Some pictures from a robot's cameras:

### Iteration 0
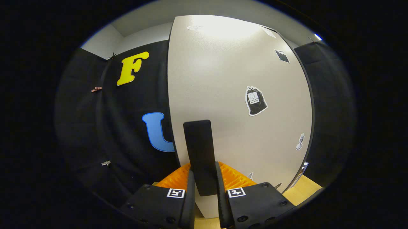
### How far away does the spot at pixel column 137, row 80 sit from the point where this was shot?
About 21.5 inches


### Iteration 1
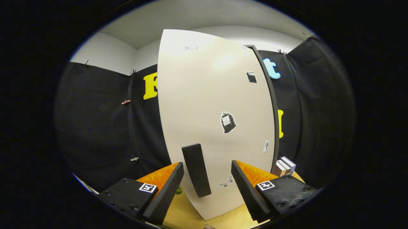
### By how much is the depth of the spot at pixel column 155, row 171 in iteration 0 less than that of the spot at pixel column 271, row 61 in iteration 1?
4.6 inches

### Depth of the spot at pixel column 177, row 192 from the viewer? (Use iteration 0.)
About 2.4 inches

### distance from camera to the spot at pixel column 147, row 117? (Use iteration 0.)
About 22.5 inches

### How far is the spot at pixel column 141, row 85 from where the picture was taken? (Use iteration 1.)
About 32.1 inches

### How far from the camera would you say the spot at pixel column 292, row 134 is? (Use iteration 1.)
About 27.9 inches

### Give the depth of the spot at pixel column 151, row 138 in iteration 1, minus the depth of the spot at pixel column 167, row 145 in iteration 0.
8.8 inches

